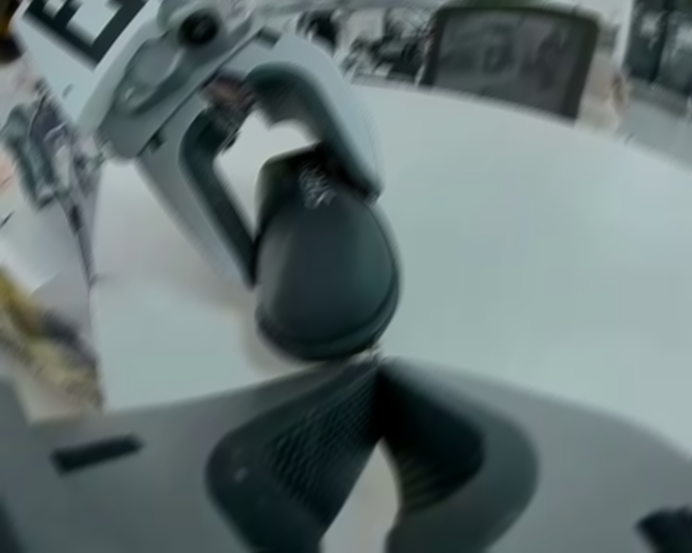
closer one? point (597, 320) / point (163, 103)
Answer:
point (163, 103)
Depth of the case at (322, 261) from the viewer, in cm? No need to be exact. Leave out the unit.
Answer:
11
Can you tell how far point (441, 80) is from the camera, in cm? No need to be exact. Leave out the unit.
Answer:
66
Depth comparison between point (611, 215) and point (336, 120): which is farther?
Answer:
point (611, 215)
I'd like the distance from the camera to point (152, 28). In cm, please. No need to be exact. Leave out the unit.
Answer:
7
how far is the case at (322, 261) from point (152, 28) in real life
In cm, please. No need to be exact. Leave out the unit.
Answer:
13
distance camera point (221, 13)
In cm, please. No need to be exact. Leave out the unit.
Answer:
8
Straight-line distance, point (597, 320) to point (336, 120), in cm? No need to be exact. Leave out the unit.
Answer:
19
